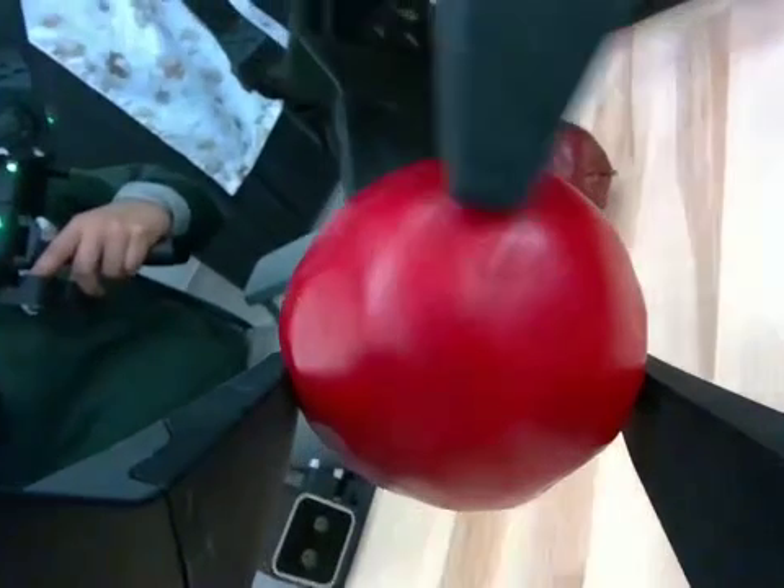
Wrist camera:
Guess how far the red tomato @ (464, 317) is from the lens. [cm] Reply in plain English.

The red tomato @ (464, 317) sits 8 cm from the camera.

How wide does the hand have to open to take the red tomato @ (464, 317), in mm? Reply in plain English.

To grasp the red tomato @ (464, 317), the gripper must open about 60 mm.

